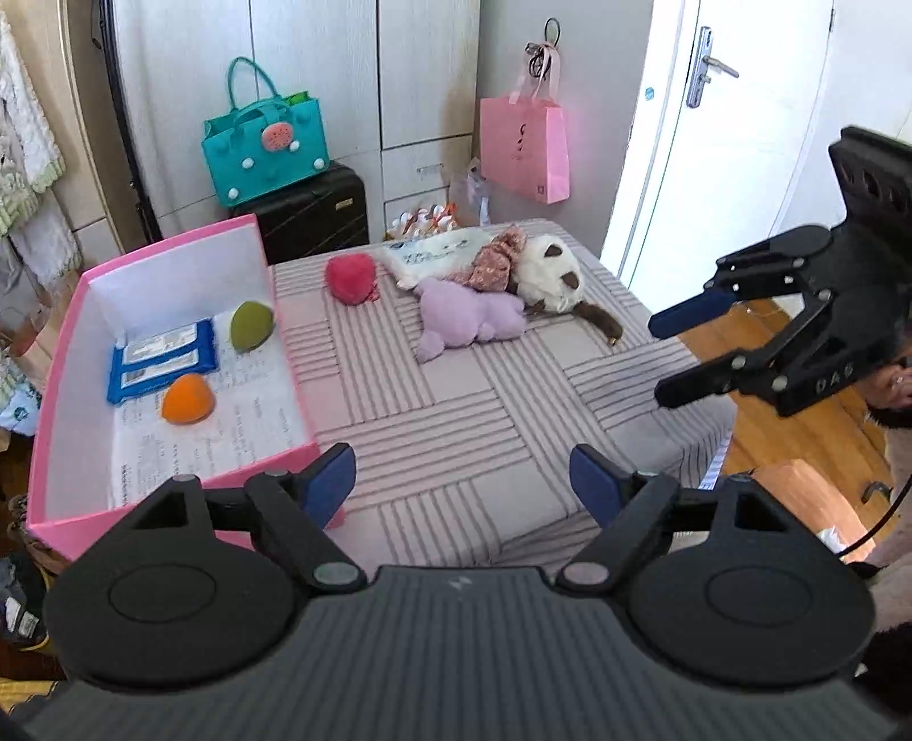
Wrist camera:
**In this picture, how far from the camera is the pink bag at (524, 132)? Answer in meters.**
Somewhere near 0.998 meters.

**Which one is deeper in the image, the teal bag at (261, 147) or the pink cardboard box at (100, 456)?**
The teal bag is further away.

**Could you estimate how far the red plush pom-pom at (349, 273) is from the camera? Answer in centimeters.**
The camera is 43.2 centimeters from the red plush pom-pom at (349, 273).

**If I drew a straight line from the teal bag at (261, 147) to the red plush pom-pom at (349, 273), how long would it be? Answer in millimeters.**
Close to 641 millimeters.

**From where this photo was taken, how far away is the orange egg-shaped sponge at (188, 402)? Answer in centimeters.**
Close to 30.6 centimeters.

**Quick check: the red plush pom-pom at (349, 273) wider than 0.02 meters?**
yep

